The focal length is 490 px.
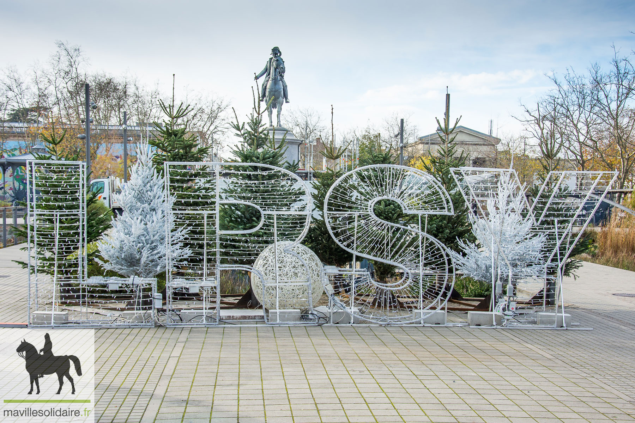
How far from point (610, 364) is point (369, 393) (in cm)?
322

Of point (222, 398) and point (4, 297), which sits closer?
point (222, 398)

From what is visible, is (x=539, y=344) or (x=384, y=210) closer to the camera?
(x=539, y=344)

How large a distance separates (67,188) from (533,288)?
32.9ft

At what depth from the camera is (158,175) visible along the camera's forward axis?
8695 millimetres

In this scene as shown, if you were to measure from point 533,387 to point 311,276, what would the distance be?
138 inches

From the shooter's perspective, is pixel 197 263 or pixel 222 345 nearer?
pixel 222 345

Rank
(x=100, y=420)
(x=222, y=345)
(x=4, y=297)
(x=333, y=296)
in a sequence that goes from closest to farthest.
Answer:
1. (x=100, y=420)
2. (x=222, y=345)
3. (x=333, y=296)
4. (x=4, y=297)

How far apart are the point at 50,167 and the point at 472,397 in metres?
7.21

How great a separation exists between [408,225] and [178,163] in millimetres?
3852

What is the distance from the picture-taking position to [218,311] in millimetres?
7262

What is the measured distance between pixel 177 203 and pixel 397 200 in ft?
12.4

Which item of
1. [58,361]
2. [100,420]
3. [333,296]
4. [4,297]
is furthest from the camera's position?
[4,297]

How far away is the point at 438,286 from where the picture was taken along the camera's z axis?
866 cm

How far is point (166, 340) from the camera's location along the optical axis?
6.45 m

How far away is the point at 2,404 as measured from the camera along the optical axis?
4.32 metres

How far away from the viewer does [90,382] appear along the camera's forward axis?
4.91 m

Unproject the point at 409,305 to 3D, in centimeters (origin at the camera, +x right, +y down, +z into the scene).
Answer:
(162, 165, 868)

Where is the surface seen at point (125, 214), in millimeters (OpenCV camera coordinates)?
(-3123, 43, 8039)

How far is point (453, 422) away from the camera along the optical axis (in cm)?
419

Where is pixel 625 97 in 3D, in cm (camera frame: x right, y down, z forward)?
(1256, -464, 2016)

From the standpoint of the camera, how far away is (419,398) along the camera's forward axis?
15.4ft

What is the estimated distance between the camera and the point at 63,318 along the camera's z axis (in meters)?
7.00
